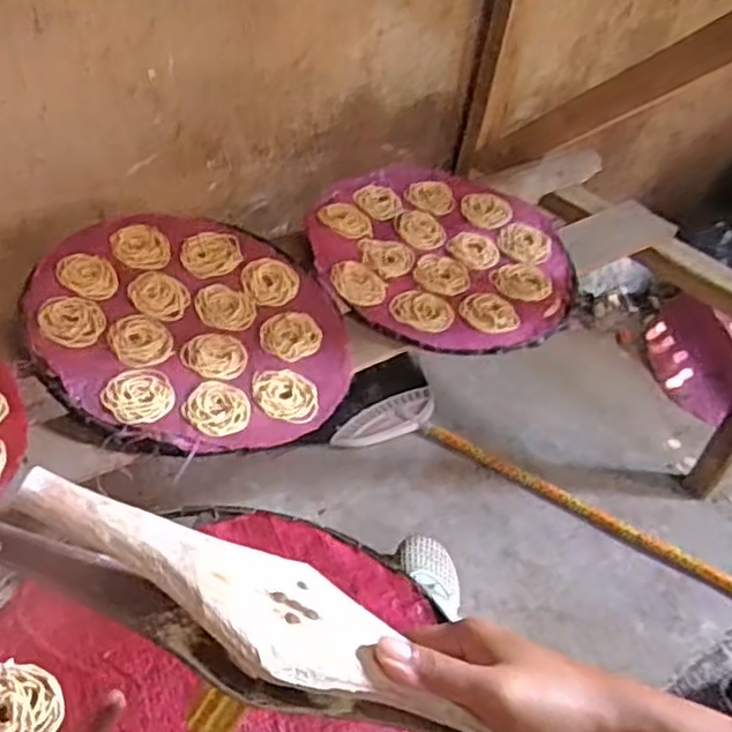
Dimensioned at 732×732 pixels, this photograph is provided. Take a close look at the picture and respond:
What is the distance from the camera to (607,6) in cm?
142.5

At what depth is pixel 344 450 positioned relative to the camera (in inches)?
48.27

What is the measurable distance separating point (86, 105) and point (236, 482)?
567mm

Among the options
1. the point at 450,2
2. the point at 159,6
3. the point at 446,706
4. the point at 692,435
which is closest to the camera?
the point at 446,706

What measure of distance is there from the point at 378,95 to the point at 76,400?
744mm

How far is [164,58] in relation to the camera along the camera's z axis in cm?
100.4

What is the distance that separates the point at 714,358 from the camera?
1475mm

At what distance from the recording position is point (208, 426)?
75.6 cm

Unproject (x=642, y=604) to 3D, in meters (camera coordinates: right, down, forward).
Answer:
(0.384, 0.337, 1.079)

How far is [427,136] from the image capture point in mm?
1350

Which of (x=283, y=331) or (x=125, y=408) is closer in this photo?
(x=125, y=408)

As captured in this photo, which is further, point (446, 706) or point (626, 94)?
point (626, 94)

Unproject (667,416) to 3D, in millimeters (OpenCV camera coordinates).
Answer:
(540, 97, 1436)

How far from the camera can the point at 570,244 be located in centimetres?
123.7

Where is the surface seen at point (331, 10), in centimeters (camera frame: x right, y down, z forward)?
(-5.3, -49.0, 110.7)

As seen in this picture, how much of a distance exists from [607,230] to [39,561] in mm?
1039

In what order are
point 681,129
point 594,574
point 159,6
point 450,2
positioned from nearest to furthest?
point 159,6
point 594,574
point 450,2
point 681,129

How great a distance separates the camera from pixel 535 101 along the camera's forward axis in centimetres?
146.3

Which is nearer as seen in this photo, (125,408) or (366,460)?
(125,408)

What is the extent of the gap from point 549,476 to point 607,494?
102 mm

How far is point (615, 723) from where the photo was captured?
358mm

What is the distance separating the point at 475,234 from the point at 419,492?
395 mm

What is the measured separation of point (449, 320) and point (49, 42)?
0.585 m
